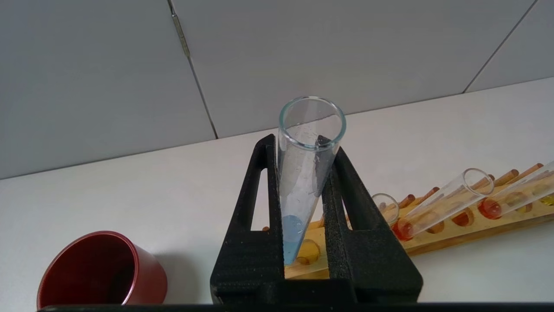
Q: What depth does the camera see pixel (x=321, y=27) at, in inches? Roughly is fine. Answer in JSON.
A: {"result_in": 12}
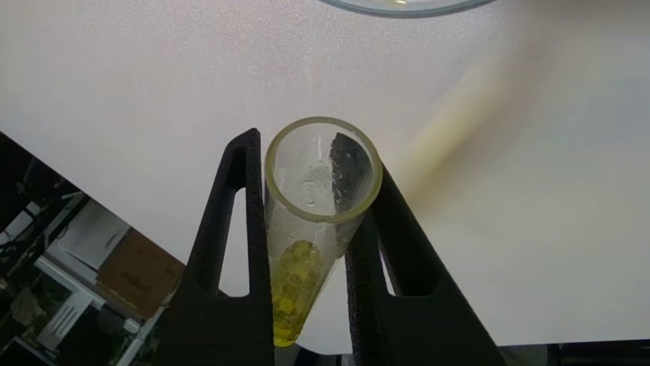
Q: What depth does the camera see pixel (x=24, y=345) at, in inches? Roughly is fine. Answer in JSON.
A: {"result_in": 94}
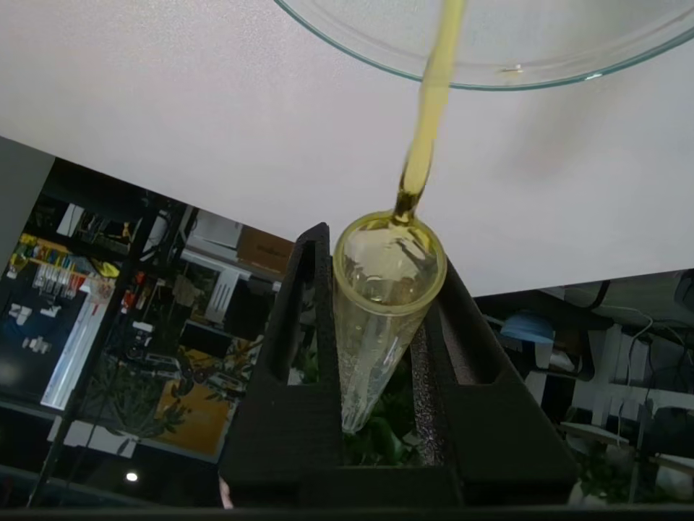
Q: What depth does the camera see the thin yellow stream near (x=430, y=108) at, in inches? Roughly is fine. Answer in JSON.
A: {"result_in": 7}
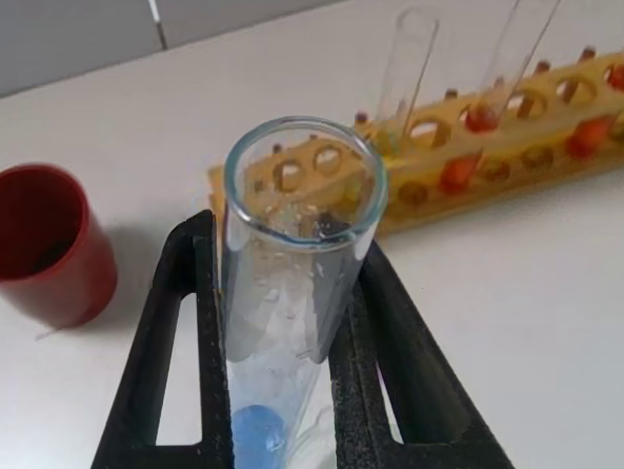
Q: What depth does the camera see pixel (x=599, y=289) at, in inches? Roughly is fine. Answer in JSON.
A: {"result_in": 18}
